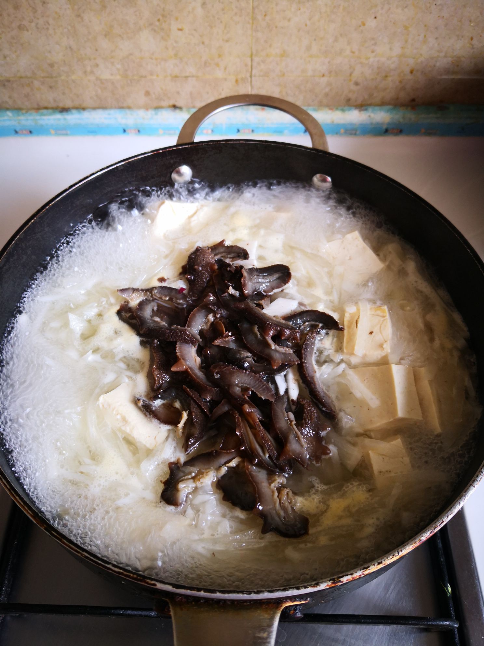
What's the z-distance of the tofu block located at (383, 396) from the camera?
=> 39.5 cm
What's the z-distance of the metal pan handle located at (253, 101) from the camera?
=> 45.8 cm
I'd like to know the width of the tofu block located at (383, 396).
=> 4.0 cm
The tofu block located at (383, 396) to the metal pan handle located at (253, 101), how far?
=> 22.9 cm
